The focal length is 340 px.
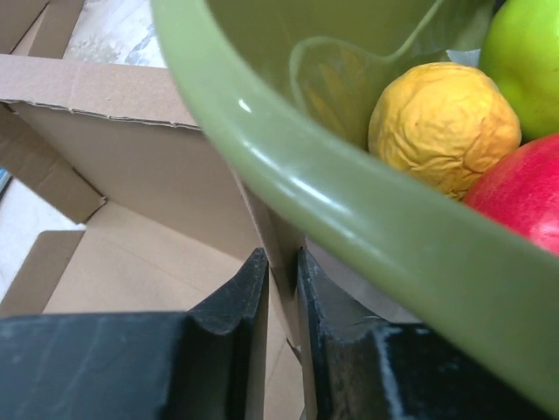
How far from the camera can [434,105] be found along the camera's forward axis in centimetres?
12.7

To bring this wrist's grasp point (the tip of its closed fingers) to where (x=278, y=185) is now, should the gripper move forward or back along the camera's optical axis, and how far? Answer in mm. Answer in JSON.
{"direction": "back", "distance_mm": 86}

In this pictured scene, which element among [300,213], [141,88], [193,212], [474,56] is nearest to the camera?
[300,213]

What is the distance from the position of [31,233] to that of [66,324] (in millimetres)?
345

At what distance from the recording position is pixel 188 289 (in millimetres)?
220

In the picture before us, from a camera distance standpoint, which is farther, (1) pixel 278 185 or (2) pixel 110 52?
(2) pixel 110 52

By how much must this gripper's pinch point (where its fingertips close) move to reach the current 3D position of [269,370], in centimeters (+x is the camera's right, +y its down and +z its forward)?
(-0.9, 7.2, 5.0)

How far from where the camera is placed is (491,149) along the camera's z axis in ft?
0.407

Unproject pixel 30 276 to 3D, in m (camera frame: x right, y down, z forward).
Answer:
(-0.183, 0.043, 0.242)

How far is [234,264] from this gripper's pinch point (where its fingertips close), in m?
0.074

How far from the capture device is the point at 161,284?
0.227m

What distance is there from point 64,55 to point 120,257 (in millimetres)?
280

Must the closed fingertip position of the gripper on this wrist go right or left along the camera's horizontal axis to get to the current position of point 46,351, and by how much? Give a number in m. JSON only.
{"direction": "left", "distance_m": 0.021}

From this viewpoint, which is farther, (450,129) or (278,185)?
(450,129)

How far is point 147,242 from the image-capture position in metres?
0.243

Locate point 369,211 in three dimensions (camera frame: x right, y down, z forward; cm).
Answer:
(1.4, -0.1, 5.9)

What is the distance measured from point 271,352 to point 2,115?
21.2 centimetres

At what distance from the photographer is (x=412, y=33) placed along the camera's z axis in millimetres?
162

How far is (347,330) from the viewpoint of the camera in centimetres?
4.0

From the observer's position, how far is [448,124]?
0.124 metres

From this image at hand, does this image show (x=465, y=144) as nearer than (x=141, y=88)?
Yes

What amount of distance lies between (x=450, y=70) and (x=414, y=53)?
0.041m

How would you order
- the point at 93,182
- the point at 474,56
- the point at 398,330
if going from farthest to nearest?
the point at 93,182
the point at 474,56
the point at 398,330

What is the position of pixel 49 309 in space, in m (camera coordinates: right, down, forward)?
(-0.170, 0.067, 0.243)

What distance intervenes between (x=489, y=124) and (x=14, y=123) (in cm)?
25.6

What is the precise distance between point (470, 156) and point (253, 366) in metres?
0.104

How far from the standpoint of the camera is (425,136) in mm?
127
